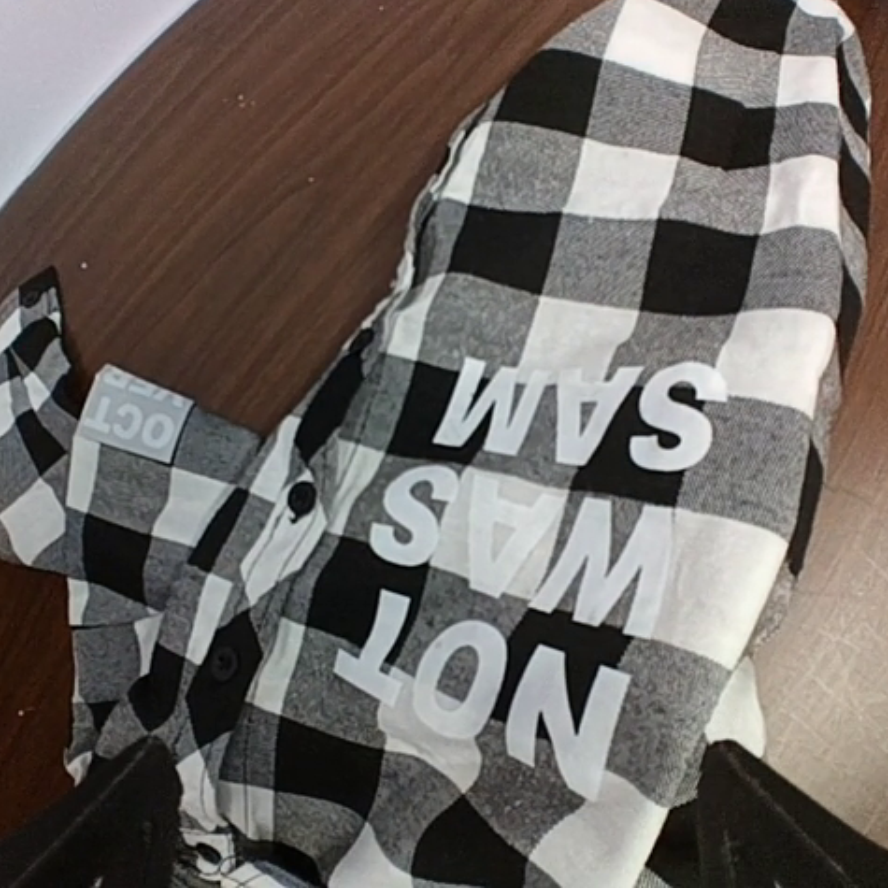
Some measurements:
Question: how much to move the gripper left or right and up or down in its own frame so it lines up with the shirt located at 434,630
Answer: Move 0.1 cm to the left and 4.3 cm down.

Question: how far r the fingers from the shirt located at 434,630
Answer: I'd put it at 10.1 cm.

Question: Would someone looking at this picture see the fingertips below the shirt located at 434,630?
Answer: Yes.

